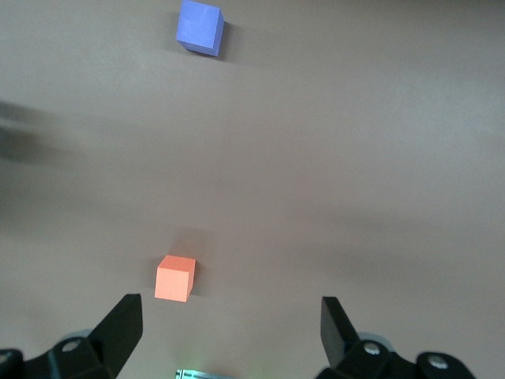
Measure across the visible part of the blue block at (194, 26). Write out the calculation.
Real size ≈ 6.9 cm
Edge pixels: (178, 23), (221, 32)
Size in the image = √((221 − 178)² + (32 − 23)²) = 44 px
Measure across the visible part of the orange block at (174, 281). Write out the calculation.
Real size ≈ 8.1 cm
Edge pixels: (172, 299), (178, 257)
Size in the image = √((178 − 172)² + (299 − 257)²) = 42 px
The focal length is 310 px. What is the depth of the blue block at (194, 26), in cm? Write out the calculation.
Depth = focal length × real size ÷ size in the image = 310 × 6.9 ÷ 44 = 48.6 cm
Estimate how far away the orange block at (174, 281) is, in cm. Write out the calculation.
Depth = focal length × real size ÷ size in the image = 310 × 8.1 ÷ 42 = 59.8 cm
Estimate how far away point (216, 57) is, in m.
0.537
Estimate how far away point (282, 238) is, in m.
0.609
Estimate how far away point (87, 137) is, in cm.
57.0
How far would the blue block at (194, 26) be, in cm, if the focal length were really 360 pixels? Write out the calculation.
Depth = focal length × real size ÷ size in the image = 360 × 6.9 ÷ 44 = 56.5 cm
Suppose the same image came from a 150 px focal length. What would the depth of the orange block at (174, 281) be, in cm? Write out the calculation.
Depth = focal length × real size ÷ size in the image = 150 × 8.1 ÷ 42 = 28.9 cm
